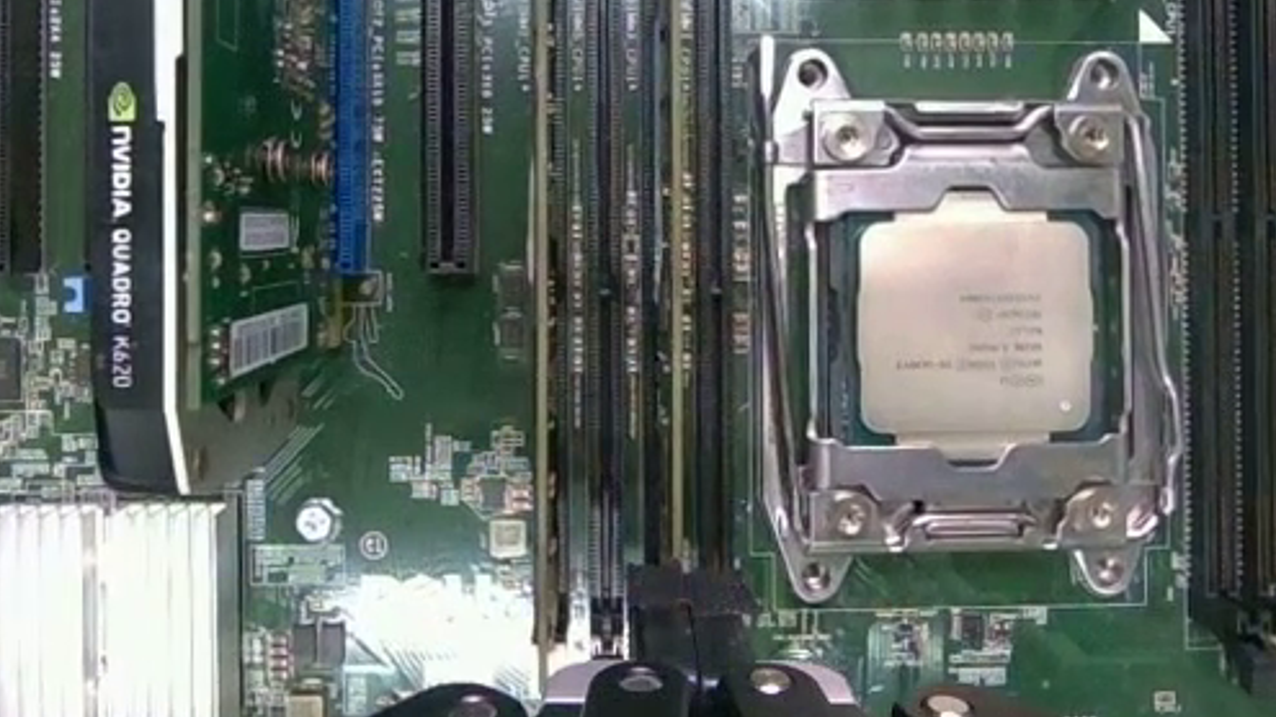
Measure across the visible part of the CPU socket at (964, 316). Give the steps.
Actual size: about 7.8 cm
Edge pixels: (756, 320), (1166, 313)
Size in the image = sqrt((1166 - 756)^2 + (320 - 313)^2) = 410 px
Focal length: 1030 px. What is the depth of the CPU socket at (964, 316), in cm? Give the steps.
Depth = focal length * actual size / size in the image = 1030 * 7.8 / 410 = 19.6 cm
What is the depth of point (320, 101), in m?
0.170
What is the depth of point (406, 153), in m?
0.192
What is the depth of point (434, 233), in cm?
18.6
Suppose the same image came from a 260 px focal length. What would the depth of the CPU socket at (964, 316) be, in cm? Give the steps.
Depth = focal length * actual size / size in the image = 260 * 7.8 / 410 = 4.9 cm
